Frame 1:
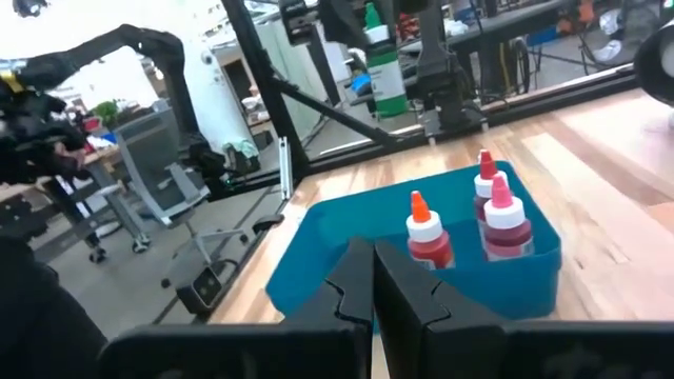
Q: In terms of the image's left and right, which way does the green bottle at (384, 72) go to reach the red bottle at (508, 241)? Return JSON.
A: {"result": "right"}
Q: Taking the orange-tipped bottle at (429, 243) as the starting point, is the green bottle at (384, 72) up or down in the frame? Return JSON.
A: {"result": "up"}
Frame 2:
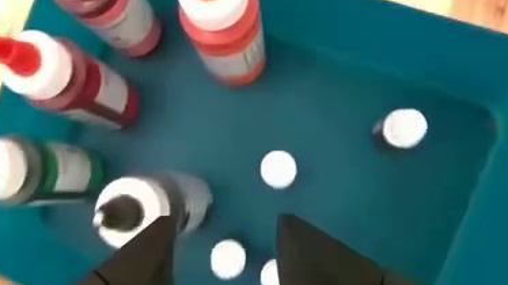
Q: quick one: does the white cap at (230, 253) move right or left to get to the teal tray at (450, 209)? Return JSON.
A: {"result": "right"}
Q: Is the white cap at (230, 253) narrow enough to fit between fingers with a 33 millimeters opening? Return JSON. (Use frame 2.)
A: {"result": true}
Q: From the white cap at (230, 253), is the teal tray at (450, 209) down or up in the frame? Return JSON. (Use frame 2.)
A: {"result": "up"}
